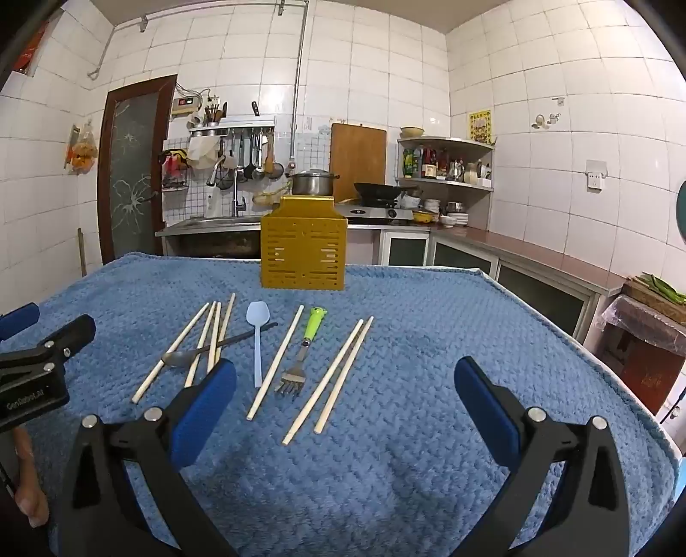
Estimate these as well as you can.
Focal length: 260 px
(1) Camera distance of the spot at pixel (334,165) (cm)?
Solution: 177 cm
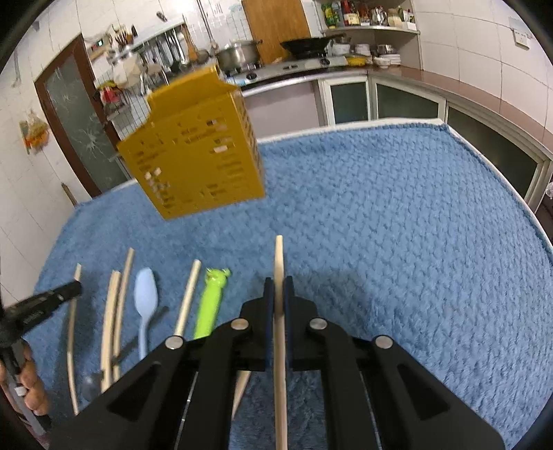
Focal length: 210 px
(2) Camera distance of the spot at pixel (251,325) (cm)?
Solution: 7 cm
